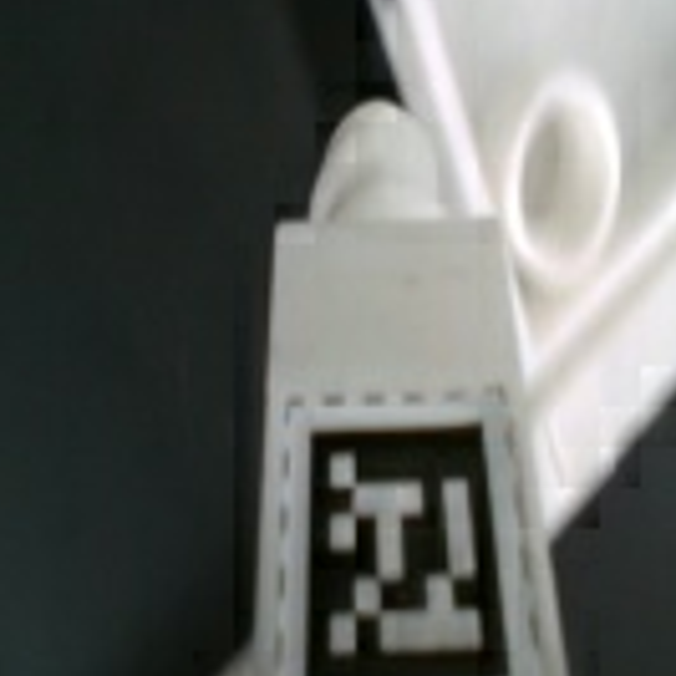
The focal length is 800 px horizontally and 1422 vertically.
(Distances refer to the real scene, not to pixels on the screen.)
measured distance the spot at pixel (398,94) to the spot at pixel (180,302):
7 cm.
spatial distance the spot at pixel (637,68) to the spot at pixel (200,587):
16 cm.
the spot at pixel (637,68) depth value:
24 cm.
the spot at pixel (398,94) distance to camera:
23 cm.
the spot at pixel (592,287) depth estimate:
22 cm.
